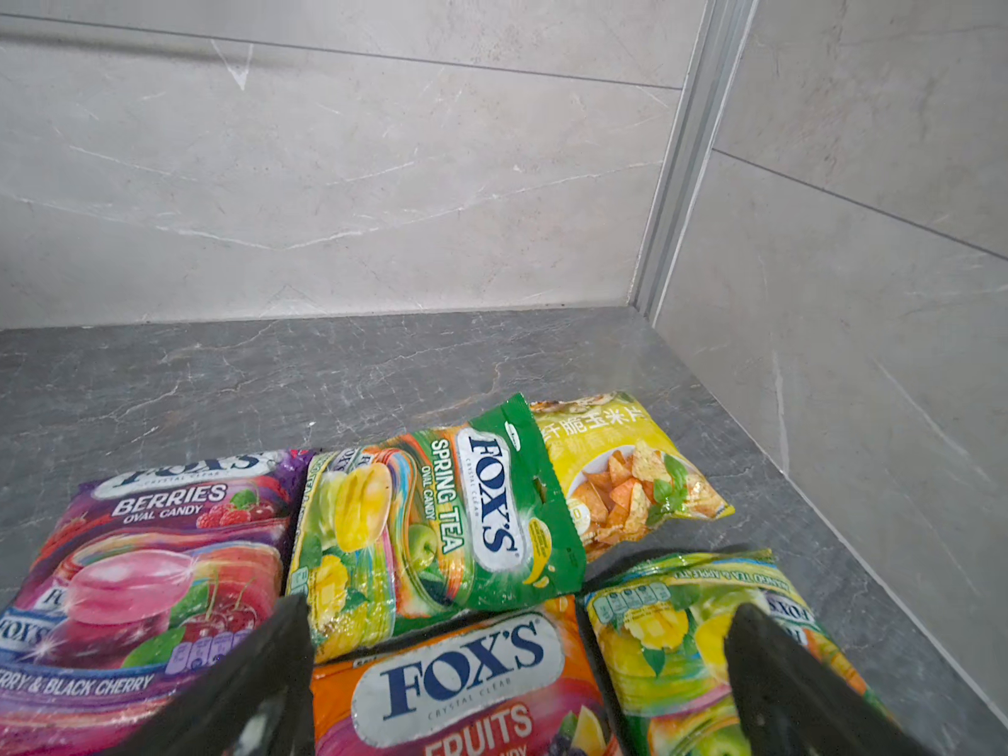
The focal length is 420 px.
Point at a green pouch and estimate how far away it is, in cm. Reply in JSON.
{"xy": [437, 531], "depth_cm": 23.0}
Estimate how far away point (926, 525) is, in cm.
30.9
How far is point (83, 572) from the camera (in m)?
0.203
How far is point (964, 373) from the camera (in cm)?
28.4
